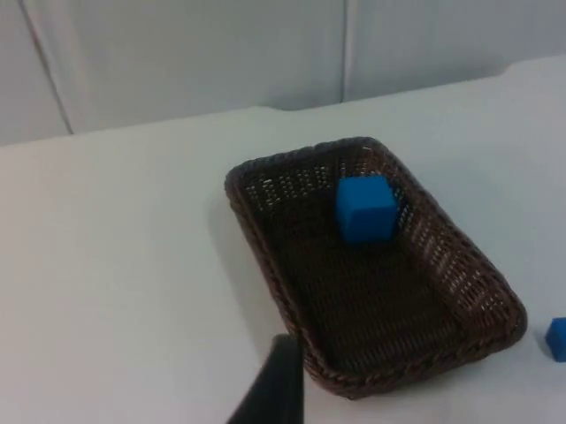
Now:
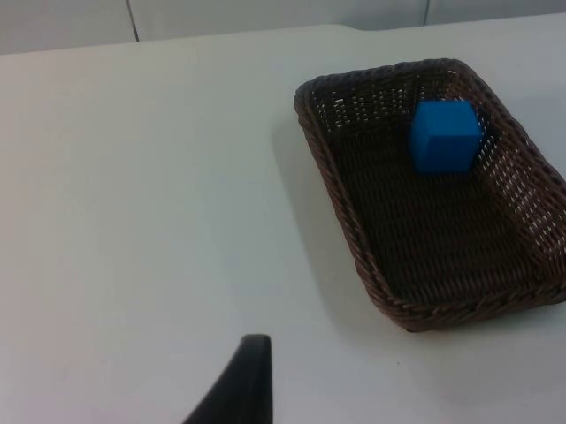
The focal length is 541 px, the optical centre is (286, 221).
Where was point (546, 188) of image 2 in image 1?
[458, 251]
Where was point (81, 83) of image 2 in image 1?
[15, 180]
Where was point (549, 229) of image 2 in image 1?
[466, 288]
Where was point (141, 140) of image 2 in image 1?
[78, 232]
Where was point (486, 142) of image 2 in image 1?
[403, 211]
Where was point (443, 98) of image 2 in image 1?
[362, 172]
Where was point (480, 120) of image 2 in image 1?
[396, 191]
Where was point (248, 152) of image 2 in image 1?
[185, 235]
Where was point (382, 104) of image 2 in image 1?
[308, 181]
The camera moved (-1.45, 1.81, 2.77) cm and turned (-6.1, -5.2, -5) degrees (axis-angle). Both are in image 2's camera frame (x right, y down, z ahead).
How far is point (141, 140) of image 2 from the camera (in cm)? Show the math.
Same point in image 1: (78, 232)
Lens distortion: small
Corrected for the turn = (78, 232) rotated by (6.1, 5.2, 5) degrees = (134, 159)
Parallax in y = 159 - 140 = 19 px
Pixels from centre = 159 - 221 = -62 px
Depth = (focal length · move down - pixels from centre · move ahead) / parallax = (541 · 1.81 - (-62) · 2.77) / 19 = (979.21 - (-171.74)) / 19 = 1150.95 / 19 = 60.6 cm
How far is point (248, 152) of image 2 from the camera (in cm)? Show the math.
Same point in image 1: (185, 235)
Lens distortion: small
Corrected for the turn = (185, 235) rotated by (6.1, 5.2, 5) degrees = (236, 171)
Parallax in y = 171 - 152 = 19 px
Pixels from centre = 171 - 221 = -50 px
Depth = (focal length · move down - pixels from centre · move ahead) / parallax = (541 · 1.81 - (-50) · 2.77) / 19 = (979.21 - (-138.5)) / 19 = 1117.71 / 19 = 58.8 cm
